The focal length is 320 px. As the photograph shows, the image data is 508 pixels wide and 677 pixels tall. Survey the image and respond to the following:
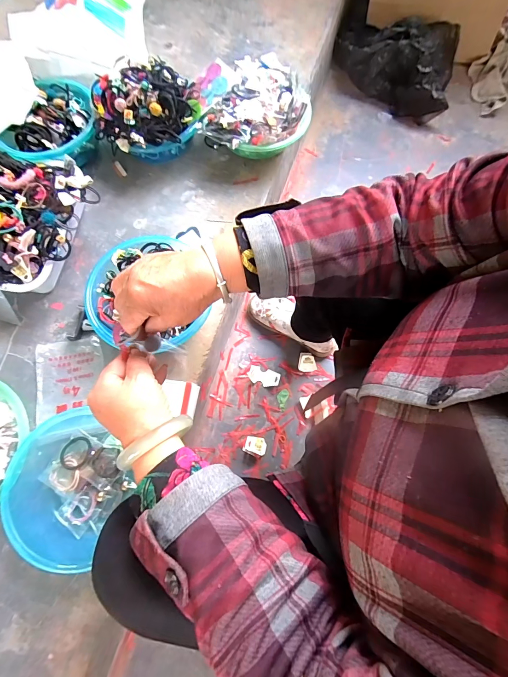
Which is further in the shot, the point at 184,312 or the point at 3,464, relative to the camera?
the point at 3,464

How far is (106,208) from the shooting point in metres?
0.718

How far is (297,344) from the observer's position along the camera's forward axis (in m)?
0.818

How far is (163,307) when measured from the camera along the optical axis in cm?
29.6

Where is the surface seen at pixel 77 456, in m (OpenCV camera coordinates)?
(-0.291, 0.194, 0.530)

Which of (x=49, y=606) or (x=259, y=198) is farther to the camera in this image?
(x=259, y=198)

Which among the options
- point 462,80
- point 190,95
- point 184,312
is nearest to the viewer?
point 184,312

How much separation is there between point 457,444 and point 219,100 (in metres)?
0.781

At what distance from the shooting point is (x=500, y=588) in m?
0.138

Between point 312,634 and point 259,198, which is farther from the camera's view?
point 259,198

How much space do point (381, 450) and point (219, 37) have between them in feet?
3.844

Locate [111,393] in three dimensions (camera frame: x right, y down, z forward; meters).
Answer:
(-0.131, 0.050, 0.293)

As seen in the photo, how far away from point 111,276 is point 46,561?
18.00 inches

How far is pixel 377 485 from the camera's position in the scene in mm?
210

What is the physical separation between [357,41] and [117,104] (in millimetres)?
865

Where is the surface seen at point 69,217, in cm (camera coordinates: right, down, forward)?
(-35.0, -22.9, 60.9)

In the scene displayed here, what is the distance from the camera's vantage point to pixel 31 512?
1.613ft

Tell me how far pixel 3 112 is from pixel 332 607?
102.4 cm

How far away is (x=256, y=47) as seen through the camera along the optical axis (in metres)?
0.905

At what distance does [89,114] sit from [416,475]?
0.932 metres

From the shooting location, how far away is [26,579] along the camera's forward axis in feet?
1.661

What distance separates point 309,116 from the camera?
2.316 feet

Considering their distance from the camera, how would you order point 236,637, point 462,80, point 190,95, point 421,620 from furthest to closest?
point 462,80 > point 190,95 > point 236,637 > point 421,620
